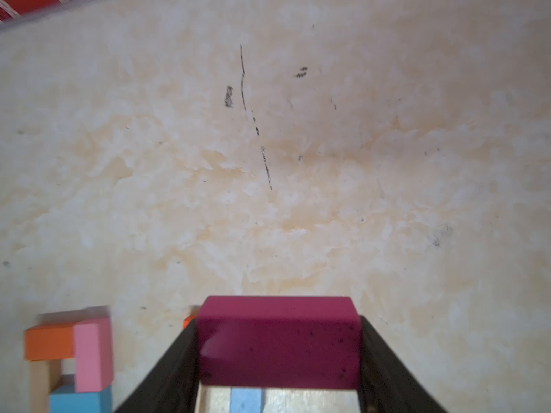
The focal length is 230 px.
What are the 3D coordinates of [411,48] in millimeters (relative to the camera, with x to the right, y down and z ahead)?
(132, -143, 225)

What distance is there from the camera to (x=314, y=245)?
22.3cm

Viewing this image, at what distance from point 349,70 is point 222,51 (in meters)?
0.137

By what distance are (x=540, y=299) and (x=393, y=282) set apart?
0.371 ft

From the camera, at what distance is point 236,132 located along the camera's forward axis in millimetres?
242

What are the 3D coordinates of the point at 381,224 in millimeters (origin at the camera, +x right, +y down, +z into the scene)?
(97, 15, 216)

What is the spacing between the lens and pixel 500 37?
0.704ft

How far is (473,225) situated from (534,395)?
5.15 inches

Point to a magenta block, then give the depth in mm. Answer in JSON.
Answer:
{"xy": [277, 351], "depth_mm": 76}

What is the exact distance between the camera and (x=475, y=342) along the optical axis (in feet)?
0.651

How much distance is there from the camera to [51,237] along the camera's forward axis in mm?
264

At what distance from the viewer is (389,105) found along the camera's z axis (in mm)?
223

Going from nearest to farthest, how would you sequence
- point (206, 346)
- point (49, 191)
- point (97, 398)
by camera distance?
1. point (206, 346)
2. point (97, 398)
3. point (49, 191)

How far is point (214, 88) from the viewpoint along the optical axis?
250 millimetres

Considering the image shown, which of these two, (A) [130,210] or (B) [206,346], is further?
(A) [130,210]

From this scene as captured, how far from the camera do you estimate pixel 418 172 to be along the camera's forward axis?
215 millimetres

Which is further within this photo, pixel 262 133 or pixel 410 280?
pixel 262 133

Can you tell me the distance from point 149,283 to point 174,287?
0.028 meters
